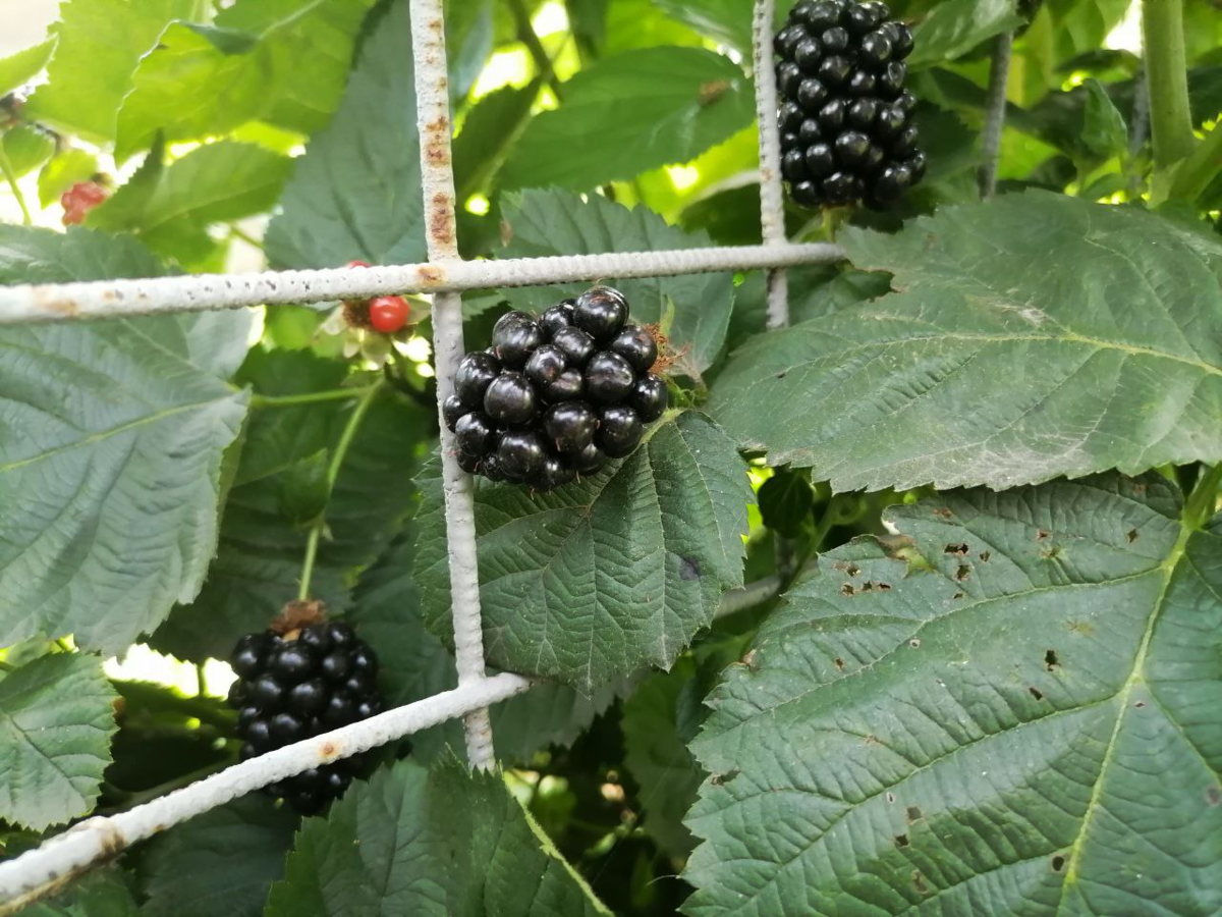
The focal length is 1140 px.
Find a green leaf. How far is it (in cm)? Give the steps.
Position in the image: (600, 557)
Endpoints: (427, 622), (752, 499)
Size in pixels = √((752 - 427)² + (622 - 499)²) = 347 px
True size ≈ 4.3 cm
Depth = focal length · true size / size in pixels = 1140 · 4.3 / 347 = 14.1 cm
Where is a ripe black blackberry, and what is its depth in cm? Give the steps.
Position in the image: (556, 393)
Endpoints: (458, 450), (652, 337)
Size in pixels = √((652 - 458)² + (450 - 337)²) = 225 px
True size ≈ 2.6 cm
Depth = focal length · true size / size in pixels = 1140 · 2.6 / 225 = 13.2 cm
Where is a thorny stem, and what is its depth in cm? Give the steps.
Position in the image: (331, 482)
Endpoints: (297, 597), (368, 386)
Size in pixels = √((368 - 297)² + (597 - 386)²) = 223 px
True size ≈ 3.5 cm
Depth = focal length · true size / size in pixels = 1140 · 3.5 / 223 = 17.9 cm
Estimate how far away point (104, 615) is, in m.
0.158
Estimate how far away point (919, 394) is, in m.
0.143
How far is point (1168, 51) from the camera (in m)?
0.166
